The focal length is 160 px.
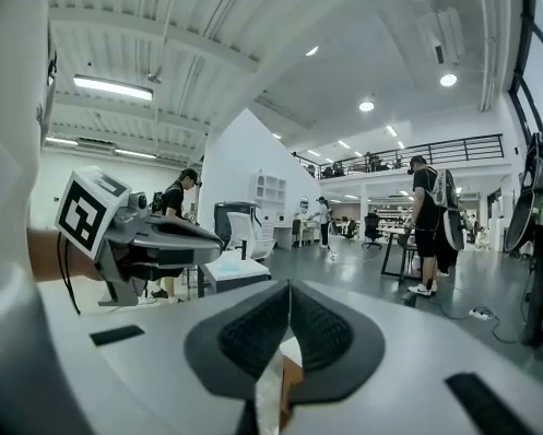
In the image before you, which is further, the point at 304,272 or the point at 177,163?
the point at 177,163

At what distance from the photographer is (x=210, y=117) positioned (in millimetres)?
2850

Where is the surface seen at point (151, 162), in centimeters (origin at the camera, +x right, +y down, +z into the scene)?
(-398.6, -169.8, 467.3)

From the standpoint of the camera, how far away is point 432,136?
12.888 ft

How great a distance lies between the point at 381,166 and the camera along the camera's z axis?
5.740 m

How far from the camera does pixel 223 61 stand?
4.292 feet

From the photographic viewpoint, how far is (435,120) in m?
3.694

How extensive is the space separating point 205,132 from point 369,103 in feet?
17.950

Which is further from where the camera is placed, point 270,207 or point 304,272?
point 270,207

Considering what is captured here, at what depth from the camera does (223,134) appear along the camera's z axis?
3181mm

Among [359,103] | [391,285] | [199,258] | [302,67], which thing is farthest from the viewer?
[359,103]

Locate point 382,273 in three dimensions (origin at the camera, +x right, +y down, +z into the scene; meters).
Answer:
(1.831, 0.990, 2.358)

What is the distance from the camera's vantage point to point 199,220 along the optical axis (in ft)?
9.378

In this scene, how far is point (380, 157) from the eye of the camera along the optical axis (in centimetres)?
586.4

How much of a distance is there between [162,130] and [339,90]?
241.80 inches

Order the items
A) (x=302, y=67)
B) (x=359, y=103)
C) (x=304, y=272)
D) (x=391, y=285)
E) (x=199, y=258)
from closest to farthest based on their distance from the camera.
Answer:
(x=199, y=258) < (x=391, y=285) < (x=304, y=272) < (x=302, y=67) < (x=359, y=103)

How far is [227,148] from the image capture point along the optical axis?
11.039ft

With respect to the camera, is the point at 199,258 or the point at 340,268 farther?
the point at 340,268

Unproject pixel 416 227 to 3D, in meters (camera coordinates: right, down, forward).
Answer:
(1.765, 0.172, 1.586)

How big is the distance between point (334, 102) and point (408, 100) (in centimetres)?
302.5

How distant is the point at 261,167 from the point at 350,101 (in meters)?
5.006

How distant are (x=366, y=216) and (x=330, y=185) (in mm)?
2315

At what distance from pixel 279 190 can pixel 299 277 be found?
2737 mm
